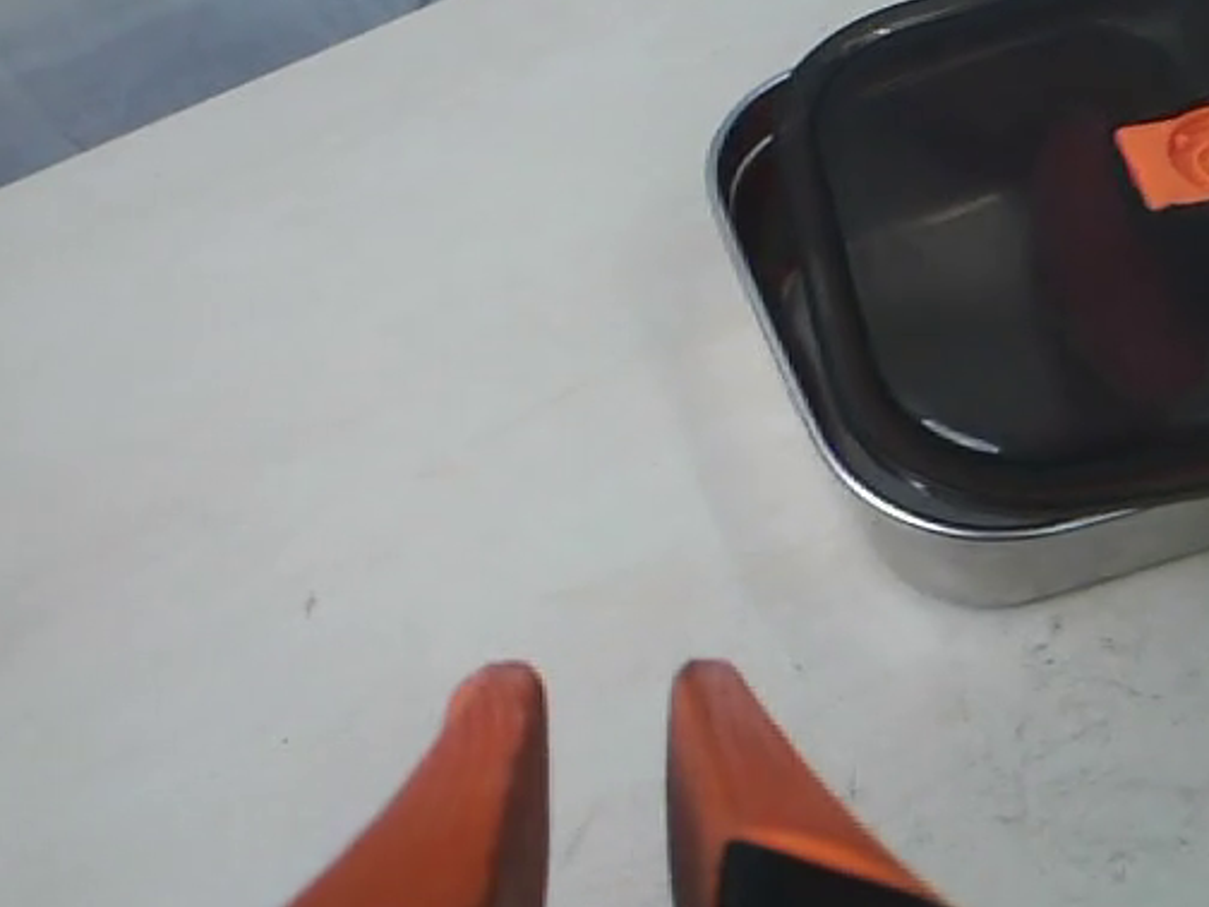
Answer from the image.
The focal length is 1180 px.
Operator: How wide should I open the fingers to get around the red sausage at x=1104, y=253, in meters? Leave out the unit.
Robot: 0.023
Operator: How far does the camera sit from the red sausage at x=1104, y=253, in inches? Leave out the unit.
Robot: 9.9
